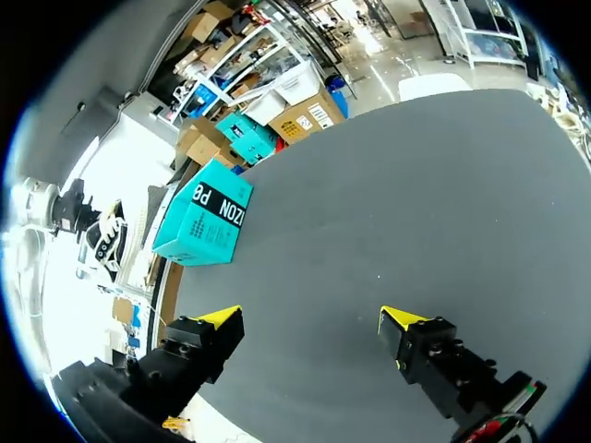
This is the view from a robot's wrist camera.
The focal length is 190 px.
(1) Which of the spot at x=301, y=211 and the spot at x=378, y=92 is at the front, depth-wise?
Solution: The spot at x=301, y=211.
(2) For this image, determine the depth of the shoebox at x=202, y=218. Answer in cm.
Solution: About 37.9 centimetres.
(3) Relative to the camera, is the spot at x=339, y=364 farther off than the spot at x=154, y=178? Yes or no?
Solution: No.
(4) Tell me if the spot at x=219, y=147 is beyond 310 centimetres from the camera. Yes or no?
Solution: No.
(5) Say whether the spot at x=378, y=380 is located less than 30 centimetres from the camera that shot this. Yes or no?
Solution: Yes.
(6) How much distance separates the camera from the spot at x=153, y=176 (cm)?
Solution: About 227.9 centimetres.
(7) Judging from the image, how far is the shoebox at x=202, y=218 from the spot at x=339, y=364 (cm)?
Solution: About 37.9 centimetres.
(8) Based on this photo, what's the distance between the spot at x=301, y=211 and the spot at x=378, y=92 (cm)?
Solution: About 223.5 centimetres.
